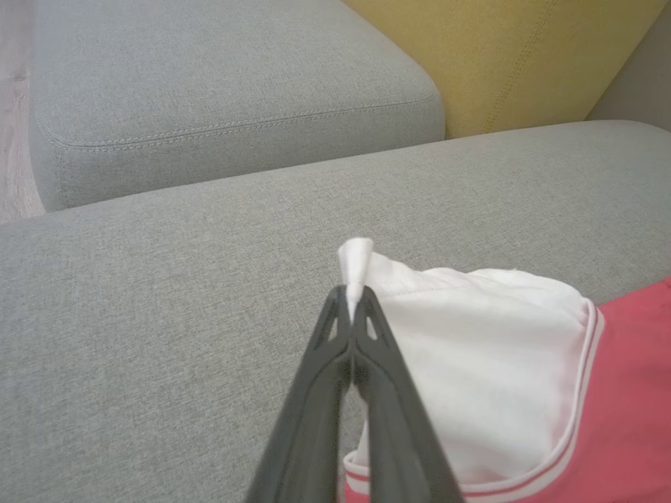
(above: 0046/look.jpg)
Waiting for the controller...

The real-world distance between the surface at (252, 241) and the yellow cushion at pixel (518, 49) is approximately 19.0 inches.
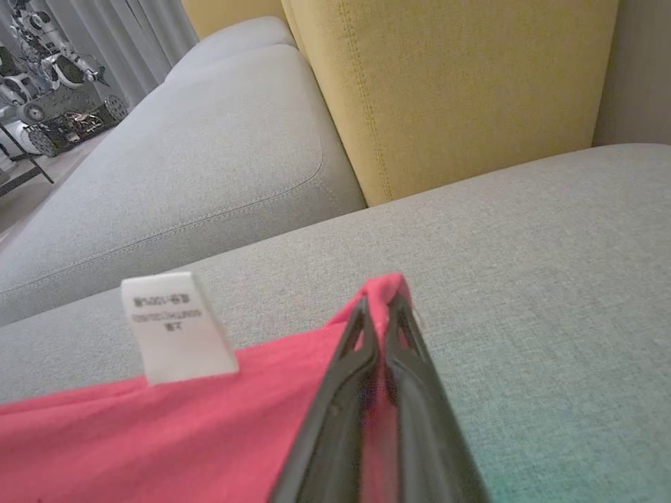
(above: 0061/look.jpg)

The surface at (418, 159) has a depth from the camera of 15.7 inches.
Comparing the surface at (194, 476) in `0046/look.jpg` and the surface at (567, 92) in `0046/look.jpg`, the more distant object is the surface at (567, 92) in `0046/look.jpg`.
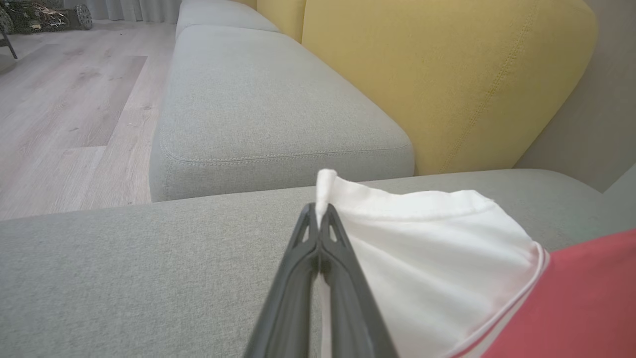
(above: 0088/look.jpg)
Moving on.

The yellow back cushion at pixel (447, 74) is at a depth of 20.6 inches.
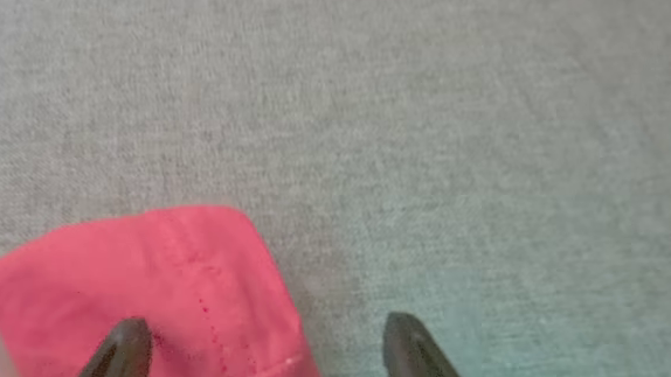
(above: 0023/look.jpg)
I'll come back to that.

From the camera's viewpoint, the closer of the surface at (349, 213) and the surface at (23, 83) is the surface at (349, 213).
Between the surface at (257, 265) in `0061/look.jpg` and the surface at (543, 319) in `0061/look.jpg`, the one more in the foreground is the surface at (543, 319) in `0061/look.jpg`.
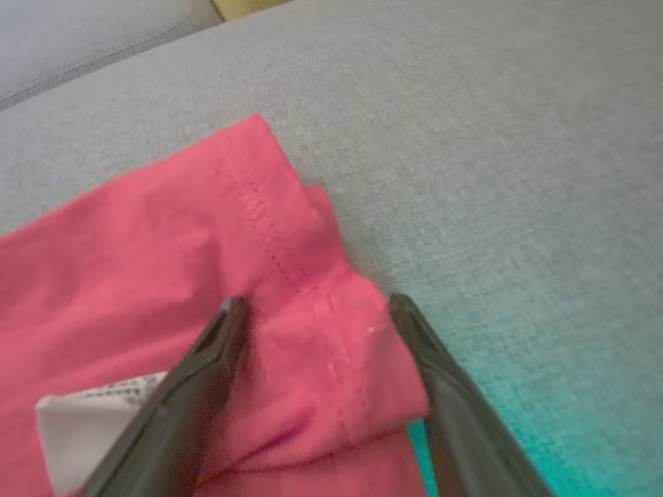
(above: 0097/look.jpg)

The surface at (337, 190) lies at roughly 5.1 inches from the camera.
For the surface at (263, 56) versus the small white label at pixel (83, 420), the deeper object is the surface at (263, 56).
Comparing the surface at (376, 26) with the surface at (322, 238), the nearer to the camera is the surface at (322, 238).
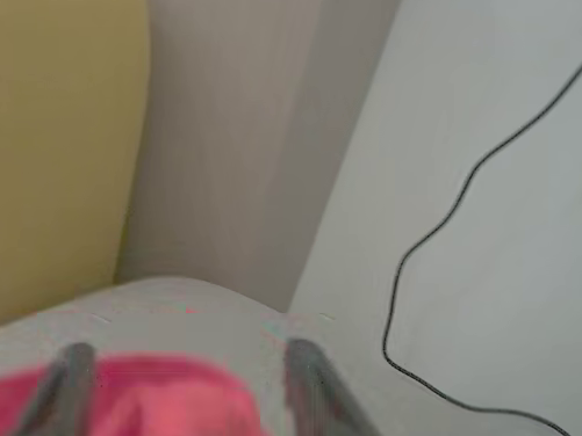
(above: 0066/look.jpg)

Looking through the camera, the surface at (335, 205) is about 34.7 inches away.
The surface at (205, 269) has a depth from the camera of 27.4 inches.
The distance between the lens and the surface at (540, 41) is 29.5 inches.
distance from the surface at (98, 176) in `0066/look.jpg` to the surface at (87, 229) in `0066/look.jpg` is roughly 2.5 inches
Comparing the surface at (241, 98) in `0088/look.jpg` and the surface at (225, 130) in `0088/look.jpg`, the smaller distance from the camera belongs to the surface at (225, 130) in `0088/look.jpg`.
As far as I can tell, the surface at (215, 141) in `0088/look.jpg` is 16.2 inches from the camera.
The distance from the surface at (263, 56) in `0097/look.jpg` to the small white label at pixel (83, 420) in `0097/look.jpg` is 8.1 inches.
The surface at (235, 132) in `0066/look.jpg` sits 25.5 inches from the camera.
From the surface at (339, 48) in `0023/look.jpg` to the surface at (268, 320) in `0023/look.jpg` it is 3.5 inches.
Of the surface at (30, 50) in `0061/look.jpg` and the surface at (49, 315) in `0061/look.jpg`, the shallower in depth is the surface at (49, 315) in `0061/look.jpg`.
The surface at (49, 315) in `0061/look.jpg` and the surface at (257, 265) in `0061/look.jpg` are 8.6 inches apart.
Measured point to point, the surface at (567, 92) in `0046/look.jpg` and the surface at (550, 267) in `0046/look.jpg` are 18.5 inches apart.
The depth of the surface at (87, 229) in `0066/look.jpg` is 24.3 inches.
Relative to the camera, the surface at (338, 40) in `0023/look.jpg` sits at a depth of 6.7 inches.
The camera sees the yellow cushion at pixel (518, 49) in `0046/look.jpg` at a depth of 18.6 inches.
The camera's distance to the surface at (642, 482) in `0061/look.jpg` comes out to 4.0 inches.
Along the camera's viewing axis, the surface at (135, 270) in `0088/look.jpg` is 7.9 inches out.
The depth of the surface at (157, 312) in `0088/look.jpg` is 7.0 inches.
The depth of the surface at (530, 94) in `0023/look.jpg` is 6.3 inches.
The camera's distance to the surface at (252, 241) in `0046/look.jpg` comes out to 9.3 inches.
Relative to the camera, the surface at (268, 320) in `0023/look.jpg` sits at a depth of 4.3 inches.
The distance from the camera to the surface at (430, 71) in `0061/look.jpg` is 13.4 inches.
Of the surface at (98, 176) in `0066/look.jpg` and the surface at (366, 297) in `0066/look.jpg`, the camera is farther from the surface at (366, 297) in `0066/look.jpg`.
